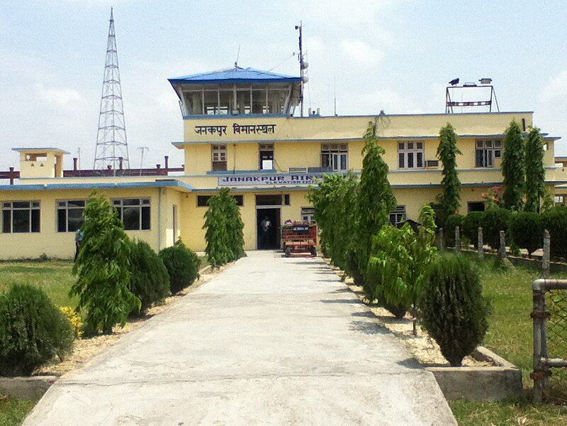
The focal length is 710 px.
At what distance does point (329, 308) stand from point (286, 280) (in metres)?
5.85

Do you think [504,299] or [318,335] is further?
[504,299]

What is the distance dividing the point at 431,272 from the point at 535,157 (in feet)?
87.9

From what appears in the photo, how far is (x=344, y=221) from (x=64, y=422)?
45.3ft

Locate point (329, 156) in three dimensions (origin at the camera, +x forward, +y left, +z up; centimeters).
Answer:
(3531, -231, 280)

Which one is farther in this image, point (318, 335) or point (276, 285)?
point (276, 285)

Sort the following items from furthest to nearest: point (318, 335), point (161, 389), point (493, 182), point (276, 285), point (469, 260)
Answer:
1. point (493, 182)
2. point (276, 285)
3. point (318, 335)
4. point (469, 260)
5. point (161, 389)

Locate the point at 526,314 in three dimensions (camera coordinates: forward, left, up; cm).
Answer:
(1062, -363, -152)

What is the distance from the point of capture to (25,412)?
5910 millimetres

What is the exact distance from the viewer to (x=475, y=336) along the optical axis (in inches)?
259

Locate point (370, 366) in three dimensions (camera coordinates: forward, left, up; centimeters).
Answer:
(671, -82, -145)

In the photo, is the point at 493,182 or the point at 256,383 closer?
the point at 256,383

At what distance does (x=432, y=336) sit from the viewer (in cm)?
666

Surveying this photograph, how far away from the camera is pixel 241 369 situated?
6.69 metres

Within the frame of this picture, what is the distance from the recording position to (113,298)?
30.3ft

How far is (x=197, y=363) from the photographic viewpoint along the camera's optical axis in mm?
7078

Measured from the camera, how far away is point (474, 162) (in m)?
35.5

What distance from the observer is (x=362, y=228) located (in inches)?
491

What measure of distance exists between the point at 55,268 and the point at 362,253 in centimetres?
1325

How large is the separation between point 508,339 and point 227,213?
18300 millimetres

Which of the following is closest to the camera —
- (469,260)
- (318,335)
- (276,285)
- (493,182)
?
(469,260)

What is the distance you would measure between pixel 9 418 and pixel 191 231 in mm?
28294

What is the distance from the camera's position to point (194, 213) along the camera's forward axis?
3400 cm
